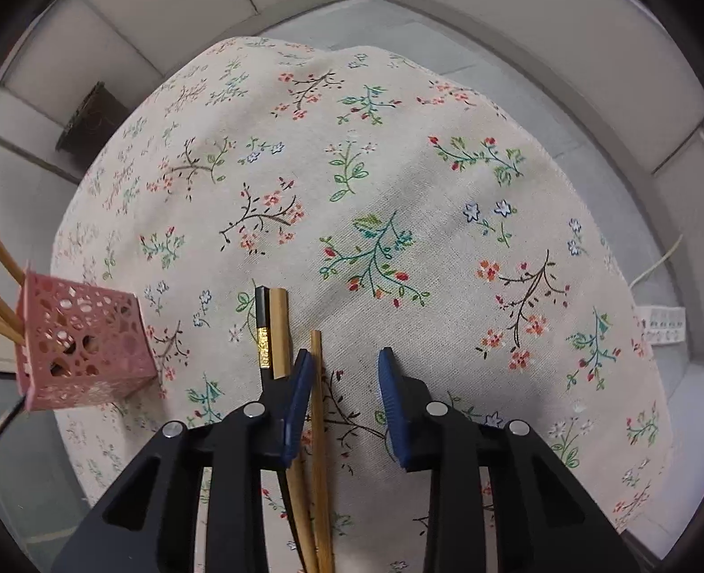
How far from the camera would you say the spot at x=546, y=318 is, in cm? Looks like 10.8 centimetres.
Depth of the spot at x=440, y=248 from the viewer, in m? Estimated at 0.125 metres.
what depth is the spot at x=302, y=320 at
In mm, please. 132 millimetres or so.
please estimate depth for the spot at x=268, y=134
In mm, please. Close to 163 millimetres.
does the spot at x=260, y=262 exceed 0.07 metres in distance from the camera Yes
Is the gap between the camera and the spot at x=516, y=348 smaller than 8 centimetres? No
